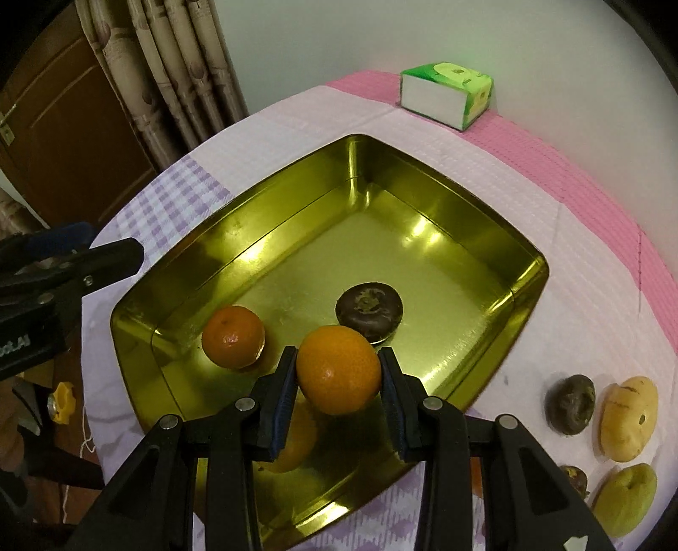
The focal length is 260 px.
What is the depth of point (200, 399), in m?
0.148
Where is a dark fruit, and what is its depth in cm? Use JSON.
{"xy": [368, 313], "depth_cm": 14.1}
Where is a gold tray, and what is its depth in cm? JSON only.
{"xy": [428, 178], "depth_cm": 16.3}
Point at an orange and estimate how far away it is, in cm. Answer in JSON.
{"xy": [337, 368], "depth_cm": 9.7}
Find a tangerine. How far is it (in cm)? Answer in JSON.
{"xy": [233, 336], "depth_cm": 13.6}
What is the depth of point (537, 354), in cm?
14.1
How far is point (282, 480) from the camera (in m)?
0.123
